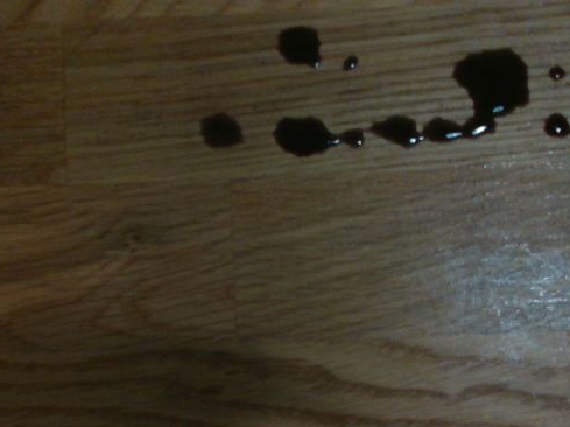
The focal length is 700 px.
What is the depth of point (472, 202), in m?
0.207
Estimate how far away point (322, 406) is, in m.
0.204
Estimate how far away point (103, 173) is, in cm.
20.8
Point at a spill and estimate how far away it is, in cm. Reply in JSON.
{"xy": [492, 82], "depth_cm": 20.8}
